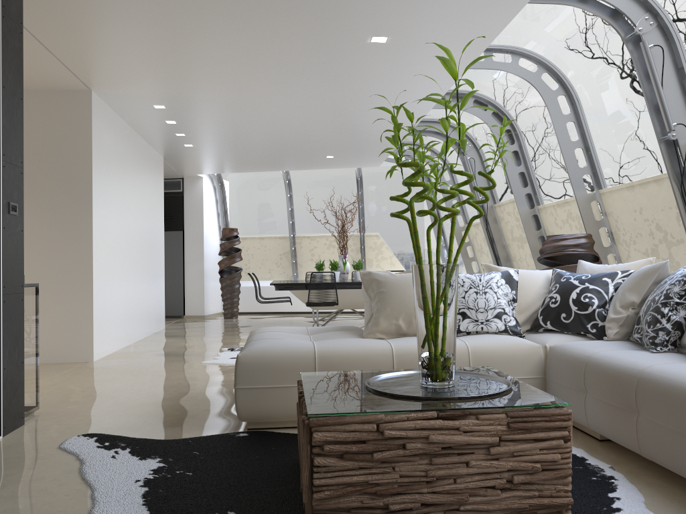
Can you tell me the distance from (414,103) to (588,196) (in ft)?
7.38

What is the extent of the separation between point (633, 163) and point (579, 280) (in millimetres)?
2459

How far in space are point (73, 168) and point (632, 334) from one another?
18.3ft

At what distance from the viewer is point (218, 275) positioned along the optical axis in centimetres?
1300

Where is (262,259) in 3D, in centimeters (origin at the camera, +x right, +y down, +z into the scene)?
(-182, 5, 1337)

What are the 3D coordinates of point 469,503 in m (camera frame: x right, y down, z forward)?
(0.45, 0.88, 2.11)

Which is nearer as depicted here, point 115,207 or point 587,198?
point 587,198

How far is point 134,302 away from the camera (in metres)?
8.08

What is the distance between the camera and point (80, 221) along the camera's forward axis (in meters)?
6.32

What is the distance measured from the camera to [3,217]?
11.2 feet

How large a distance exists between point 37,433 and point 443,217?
2.69 meters

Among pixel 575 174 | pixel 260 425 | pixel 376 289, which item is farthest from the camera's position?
pixel 575 174

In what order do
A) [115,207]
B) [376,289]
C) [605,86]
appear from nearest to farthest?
[376,289]
[605,86]
[115,207]

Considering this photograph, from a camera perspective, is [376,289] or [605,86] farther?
[605,86]

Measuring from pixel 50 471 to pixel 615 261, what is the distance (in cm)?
573

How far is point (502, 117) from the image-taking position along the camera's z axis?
25.9ft

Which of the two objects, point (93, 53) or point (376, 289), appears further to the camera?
point (93, 53)

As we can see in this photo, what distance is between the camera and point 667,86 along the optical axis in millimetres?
4731

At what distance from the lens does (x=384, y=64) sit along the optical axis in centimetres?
572

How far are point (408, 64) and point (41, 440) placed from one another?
4.41m

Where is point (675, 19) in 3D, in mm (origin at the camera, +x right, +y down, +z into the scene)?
(2587, -1847, 4621)

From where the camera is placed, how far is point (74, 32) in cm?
484

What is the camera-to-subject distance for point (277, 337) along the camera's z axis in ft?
12.9
